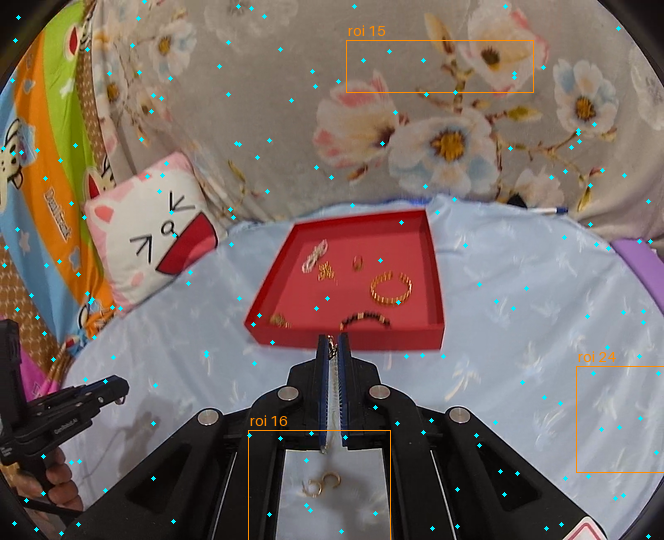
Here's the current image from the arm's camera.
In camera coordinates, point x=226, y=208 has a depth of 664 mm.
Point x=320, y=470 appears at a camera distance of 193 mm.
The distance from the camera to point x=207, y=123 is 462 mm.
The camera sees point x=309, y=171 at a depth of 526 mm.
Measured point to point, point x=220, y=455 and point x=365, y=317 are 287 mm apart.
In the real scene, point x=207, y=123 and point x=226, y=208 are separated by 258 mm, point to point.
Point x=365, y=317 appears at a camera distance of 333 mm.
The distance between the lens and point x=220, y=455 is 56 mm.
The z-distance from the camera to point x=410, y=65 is 297 mm.
